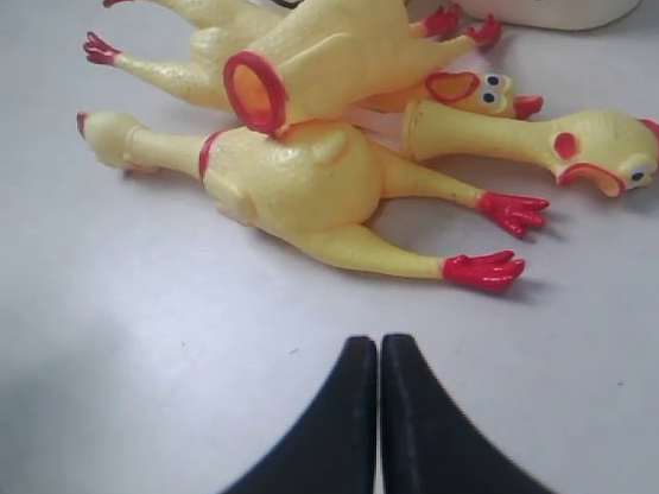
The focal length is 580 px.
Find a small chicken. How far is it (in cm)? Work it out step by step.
Position in the image: (310, 187)
Edges: (283, 238), (328, 122)
Size in the image = √((328 − 283)² + (238 − 122)²) = 124 px
Real size ≈ 7.8 cm
Depth = focal length × real size / size in the image = 580 × 7.8 / 124 = 36.5 cm
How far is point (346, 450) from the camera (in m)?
0.075
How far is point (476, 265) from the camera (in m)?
0.337
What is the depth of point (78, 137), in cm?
55.5
